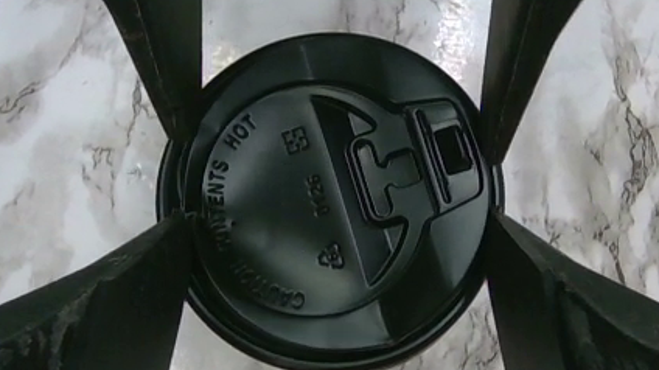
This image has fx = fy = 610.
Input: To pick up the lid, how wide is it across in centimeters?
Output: approximately 7.2 cm
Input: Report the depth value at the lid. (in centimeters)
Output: approximately 14.9 cm
